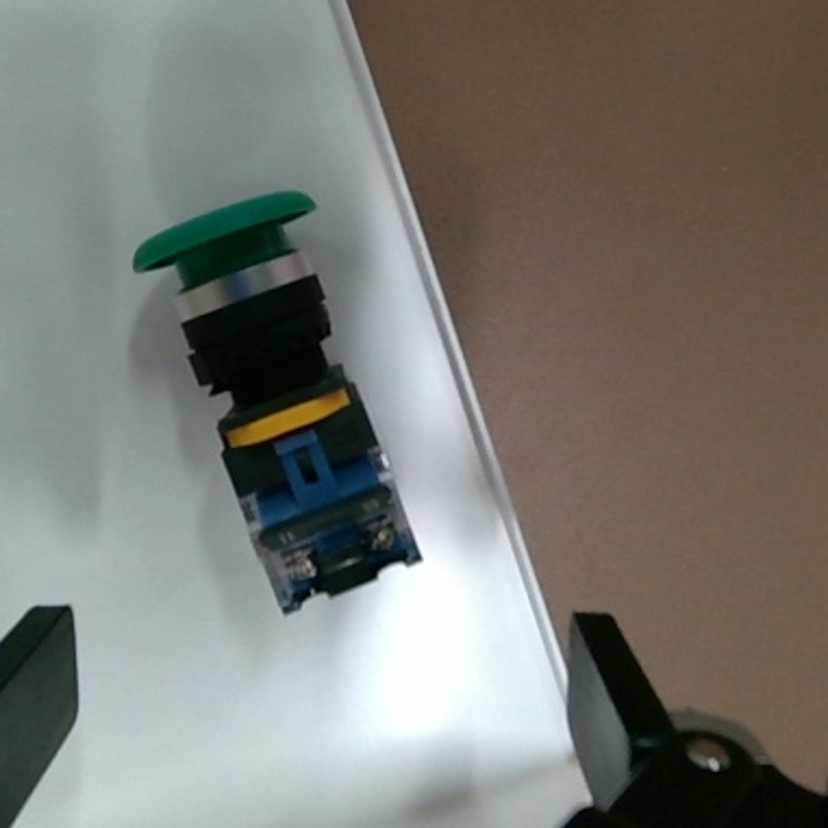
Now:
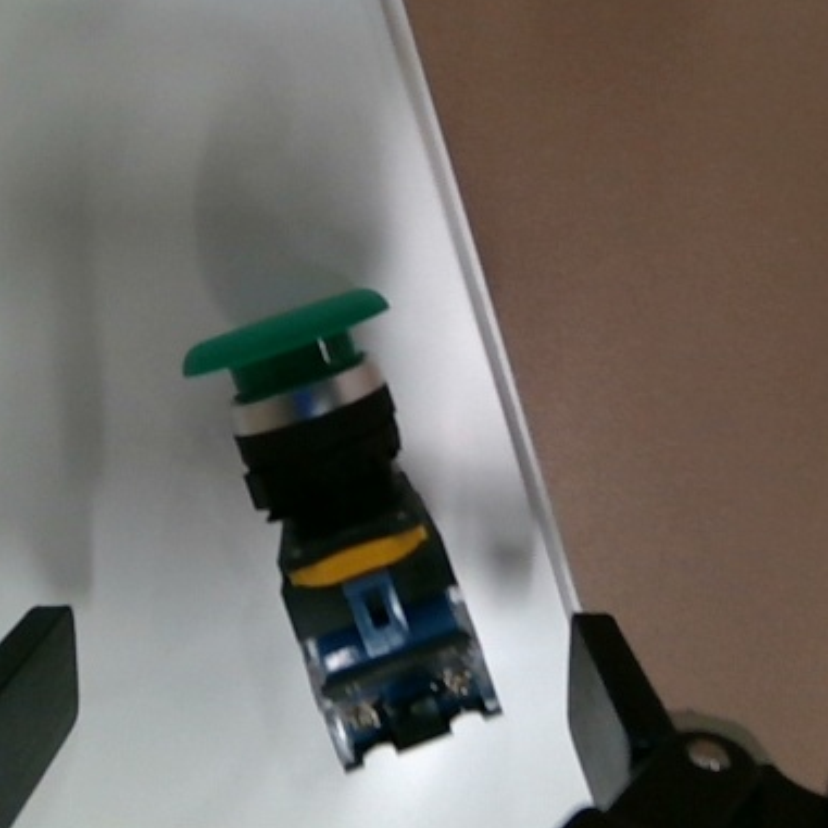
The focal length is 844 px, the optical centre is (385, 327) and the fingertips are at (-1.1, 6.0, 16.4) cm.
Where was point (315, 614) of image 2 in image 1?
[252, 472]
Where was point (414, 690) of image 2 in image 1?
[344, 543]
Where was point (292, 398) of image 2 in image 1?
[227, 282]
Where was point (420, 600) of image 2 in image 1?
[346, 461]
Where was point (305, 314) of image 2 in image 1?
[238, 209]
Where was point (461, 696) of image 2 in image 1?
[387, 549]
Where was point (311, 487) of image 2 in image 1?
[247, 362]
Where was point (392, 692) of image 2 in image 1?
[324, 544]
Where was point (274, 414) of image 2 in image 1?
[212, 297]
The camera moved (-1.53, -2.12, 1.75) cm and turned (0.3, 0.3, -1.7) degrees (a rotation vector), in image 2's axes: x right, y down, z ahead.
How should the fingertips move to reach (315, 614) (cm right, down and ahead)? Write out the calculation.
Same point in image 1: (252, 472)
Lens distortion: small
With the camera's turn undone = (252, 472) rotated by (-0.3, -0.3, 1.7) degrees = (243, 473)
Disparity in y = 473 - 614 = -141 px
Pixels from centre = 473 - 327 = 146 px
Depth = (focal length * move down - pixels from centre * move ahead) / disparity = (844 * (-2.12) - 146 * 1.75) / (-141) = (-1789.28 - 255.5) / (-141) = -2044.78 / (-141) = 14.5 cm
Right of the camera = (x - centre x) * depth / focal length = (315 - 385) * 14.5 / 844 = -1.2 cm
Down from the camera = (y - centre y) * depth / focal length = (614 - 327) * 14.5 / 844 = 4.9 cm
Offset = (right, down, depth) - fingertips = (-1.2, 4.9, 14.5) - (-1.1, 6.0, 16.4) = (-0.1, -1.1, -1.9) cm
Is that point where the fingertips would close? maybe
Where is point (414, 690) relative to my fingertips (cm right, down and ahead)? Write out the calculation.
Same point in image 1: (344, 543)
Lens distortion: small
With the camera's turn undone = (344, 543) rotated by (-0.3, -0.3, 1.7) degrees = (333, 546)
Disparity in y = 546 - 690 = -144 px
Pixels from centre = 546 - 327 = 219 px
Depth = (focal length * move down - pixels from centre * move ahead) / disparity = (844 * (-2.12) - 219 * 1.75) / (-144) = (-1789.28 - 383.25) / (-144) = -2172.53 / (-144) = 15.1 cm
Right of the camera = (x - centre x) * depth / focal length = (414 - 385) * 15.1 / 844 = 0.5 cm
Down from the camera = (y - centre y) * depth / focal length = (690 - 327) * 15.1 / 844 = 6.5 cm
Offset = (right, down, depth) - fingertips = (0.5, 6.5, 15.1) - (-1.1, 6.0, 16.4) = (1.6, 0.5, -1.3) cm
Is that point where the fingertips would close? yes
